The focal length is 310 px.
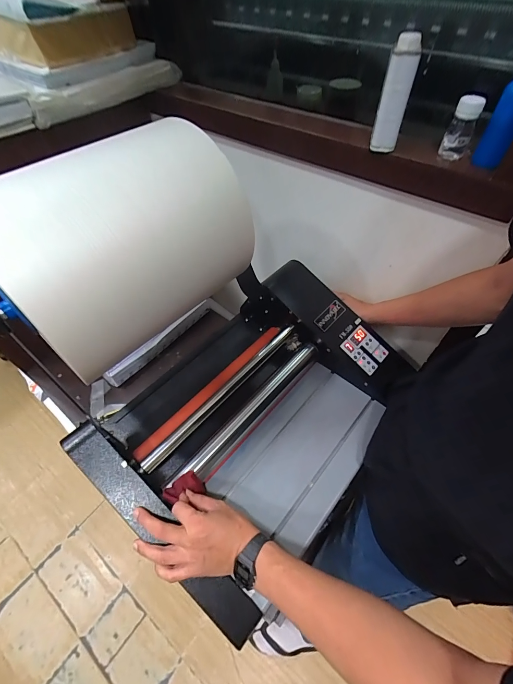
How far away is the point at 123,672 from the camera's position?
1.006m

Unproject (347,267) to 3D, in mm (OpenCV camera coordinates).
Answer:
(208, -170, 711)

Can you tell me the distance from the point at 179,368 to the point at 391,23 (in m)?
2.321

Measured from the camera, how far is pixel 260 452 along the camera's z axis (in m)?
0.572

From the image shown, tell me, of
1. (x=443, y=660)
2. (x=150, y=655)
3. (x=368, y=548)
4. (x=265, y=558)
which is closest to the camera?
(x=443, y=660)

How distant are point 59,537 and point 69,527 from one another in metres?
0.045

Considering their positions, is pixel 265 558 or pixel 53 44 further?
pixel 53 44

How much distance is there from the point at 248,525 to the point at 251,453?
0.518 ft

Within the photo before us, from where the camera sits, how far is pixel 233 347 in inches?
29.03

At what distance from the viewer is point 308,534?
48.9 cm

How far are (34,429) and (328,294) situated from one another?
1.596 m

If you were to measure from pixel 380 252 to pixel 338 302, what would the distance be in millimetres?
128

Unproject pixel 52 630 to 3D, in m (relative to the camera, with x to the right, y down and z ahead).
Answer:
(-0.699, 0.986, 1.073)

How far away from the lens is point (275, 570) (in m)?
0.369

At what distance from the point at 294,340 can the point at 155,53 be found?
27.43 inches

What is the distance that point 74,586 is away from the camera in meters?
1.143

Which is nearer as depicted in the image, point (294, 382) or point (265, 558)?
point (265, 558)

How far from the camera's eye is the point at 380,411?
0.613 metres

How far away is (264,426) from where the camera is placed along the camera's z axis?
603 mm

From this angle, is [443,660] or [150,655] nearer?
[443,660]

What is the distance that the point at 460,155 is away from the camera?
47.3 centimetres

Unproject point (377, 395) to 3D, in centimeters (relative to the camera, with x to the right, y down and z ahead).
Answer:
(23.8, 10.6, 61.8)

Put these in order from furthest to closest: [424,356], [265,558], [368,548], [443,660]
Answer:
[424,356], [368,548], [265,558], [443,660]
